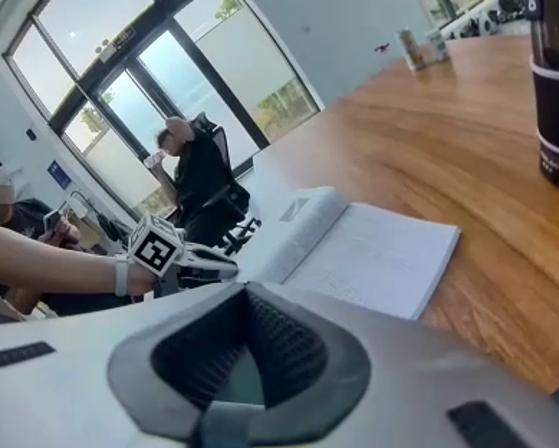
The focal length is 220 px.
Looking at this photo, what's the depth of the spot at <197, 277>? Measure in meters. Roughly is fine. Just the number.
0.4

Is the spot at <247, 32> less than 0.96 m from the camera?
no

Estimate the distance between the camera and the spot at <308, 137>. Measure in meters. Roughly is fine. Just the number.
0.7

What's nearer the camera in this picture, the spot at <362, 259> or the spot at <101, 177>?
spot at <362, 259>

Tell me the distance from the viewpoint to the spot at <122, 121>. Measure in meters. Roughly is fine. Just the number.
2.4

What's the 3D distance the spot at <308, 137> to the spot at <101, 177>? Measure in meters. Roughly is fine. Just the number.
3.7

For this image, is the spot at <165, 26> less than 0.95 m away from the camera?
no

